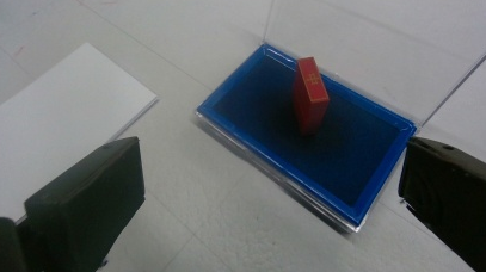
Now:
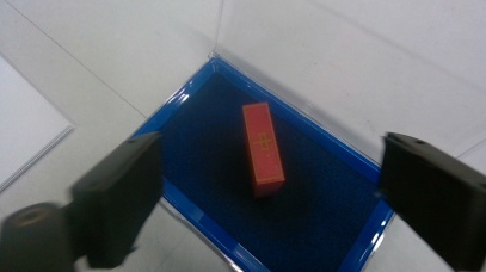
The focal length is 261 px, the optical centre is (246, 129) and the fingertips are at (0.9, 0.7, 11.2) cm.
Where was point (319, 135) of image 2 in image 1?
[347, 92]
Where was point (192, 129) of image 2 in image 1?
[251, 92]
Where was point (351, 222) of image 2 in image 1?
[377, 151]
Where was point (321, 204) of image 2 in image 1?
[352, 140]
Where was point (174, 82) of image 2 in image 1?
[232, 66]
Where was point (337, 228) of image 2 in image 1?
[365, 155]
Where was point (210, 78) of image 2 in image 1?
[261, 58]
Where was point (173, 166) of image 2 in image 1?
[239, 116]
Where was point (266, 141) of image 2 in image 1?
[315, 79]
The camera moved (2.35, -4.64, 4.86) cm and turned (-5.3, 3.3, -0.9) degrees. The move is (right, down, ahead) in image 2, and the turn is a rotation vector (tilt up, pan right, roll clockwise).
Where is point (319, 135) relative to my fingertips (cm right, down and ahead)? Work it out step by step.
In image 1: (347, 92)
Lens distortion: small
Without the rotation = (347, 92) rotated by (5.3, -3.3, 0.9) degrees = (332, 69)
Disparity in y = 69 - 135 = -66 px
Pixels from centre = 69 - 129 = -60 px
Depth = (focal length · move down - pixels from centre · move ahead) / disparity = (261 · (-4.64) - (-60) · 4.86) / (-66) = (-1211.04 - (-291.6)) / (-66) = -919.44 / (-66) = 13.9 cm
Right of the camera = (x - centre x) · depth / focal length = (319 - 246) · 13.9 / 261 = 3.9 cm
Down from the camera = (y - centre y) · depth / focal length = (135 - 129) · 13.9 / 261 = 0.3 cm
Offset = (right, down, depth) - fingertips = (3.9, 0.3, 13.9) - (0.9, 0.7, 11.2) = (3.0, -0.4, 2.7) cm
Would closing now pinch that exact spot? no
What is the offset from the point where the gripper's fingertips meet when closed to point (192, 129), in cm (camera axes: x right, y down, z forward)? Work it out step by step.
In image 1: (251, 92)
Lens distortion: small
Without the rotation = (251, 92) rotated by (5.3, -3.3, 0.9) degrees = (237, 67)
Disparity in y = 67 - 129 = -62 px
Pixels from centre = 67 - 129 = -62 px
Depth = (focal length · move down - pixels from centre · move ahead) / disparity = (261 · (-4.64) - (-62) · 4.86) / (-62) = (-1211.04 - (-301.32)) / (-62) = -909.72 / (-62) = 14.7 cm
Right of the camera = (x - centre x) · depth / focal length = (192 - 246) · 14.7 / 261 = -3.0 cm
Down from the camera = (y - centre y) · depth / focal length = (129 - 129) · 14.7 / 261 = 0.0 cm
Offset = (right, down, depth) - fingertips = (-3.0, 0.0, 14.7) - (0.9, 0.7, 11.2) = (-3.9, -0.7, 3.5) cm
Would closing now pinch that exact spot? no
